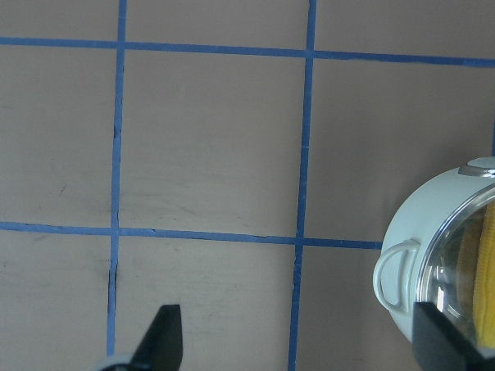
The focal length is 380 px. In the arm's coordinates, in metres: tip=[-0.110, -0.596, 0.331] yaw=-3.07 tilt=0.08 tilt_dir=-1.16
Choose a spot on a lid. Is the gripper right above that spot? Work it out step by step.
Lid: at (472, 268)
Where the gripper would land: (280, 211)
Offset right in the picture ~ 0.226 m
Offset up in the picture ~ -0.064 m
Picture right, in the arm's axes = (cos(yaw), sin(yaw)) = (cos(-3.07), sin(-3.07)) = (-0.997, -0.072)
Picture up, in the arm's axes = (-sin(yaw), cos(yaw)) = (0.072, -0.997)
Move = offset right * picture right + offset up * picture up = 0.226 * (-0.997, -0.072) + (-0.064) * (0.072, -0.997) = (-0.230, 0.048) m
New position = tip + move = (-0.110, -0.596) + (-0.230, 0.048) = (-0.340, -0.548) m
Length of the move = sqrt((-0.230)**2 + 0.048**2) = 0.235 m
Lined up (within 0.02 m)? 0.235 >= 0.02, so no
